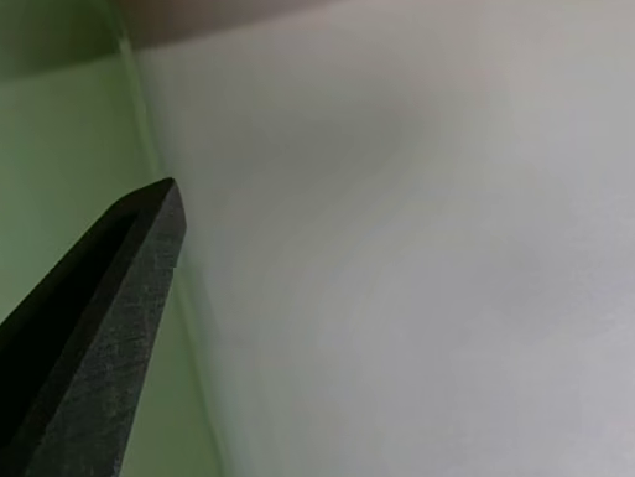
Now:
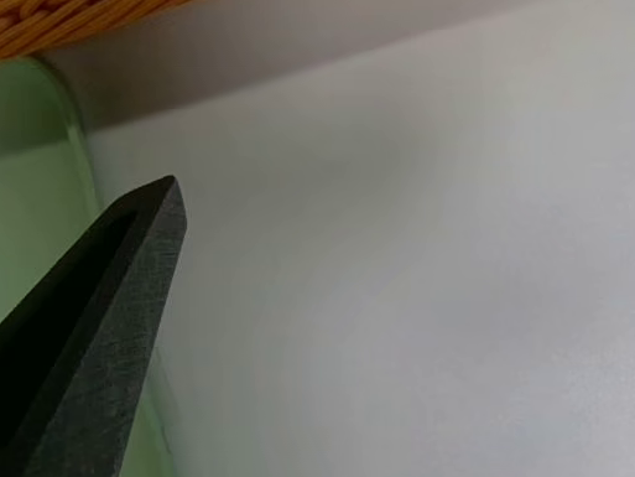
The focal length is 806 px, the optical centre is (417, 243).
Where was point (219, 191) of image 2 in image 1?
[268, 114]
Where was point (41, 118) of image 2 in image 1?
[90, 30]
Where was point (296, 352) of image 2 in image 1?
[339, 279]
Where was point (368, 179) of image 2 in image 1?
[418, 108]
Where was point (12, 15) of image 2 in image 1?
out of view
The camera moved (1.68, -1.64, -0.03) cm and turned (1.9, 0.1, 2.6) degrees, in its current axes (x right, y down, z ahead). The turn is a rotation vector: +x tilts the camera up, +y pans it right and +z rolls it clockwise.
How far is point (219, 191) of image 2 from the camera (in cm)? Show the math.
Match in image 1: (268, 114)
Lens distortion: small
Without the rotation = (268, 114) rotated by (-1.9, -0.1, -2.6) degrees = (262, 148)
Shift in x = 262 - 219 = 43 px
Pixels from centre = 262 - 417 = -155 px
Depth = (focal length · move right - pixels from centre · move ahead) / shift = (806 · 1.68 - (-155) · (-0.03)) / 43 = (1354.08 - 4.65) / 43 = 1349.43 / 43 = 31.4 cm
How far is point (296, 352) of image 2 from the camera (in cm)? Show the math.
Match in image 1: (339, 279)
Lens distortion: small
Without the rotation = (339, 279) rotated by (-1.9, -0.1, -2.6) degrees = (340, 309)
Shift in x = 340 - 296 = 44 px
Pixels from centre = 340 - 417 = -77 px
Depth = (focal length · move right - pixels from centre · move ahead) / shift = (806 · 1.68 - (-77) · (-0.03)) / 44 = (1354.08 - 2.31) / 44 = 1351.77 / 44 = 30.7 cm
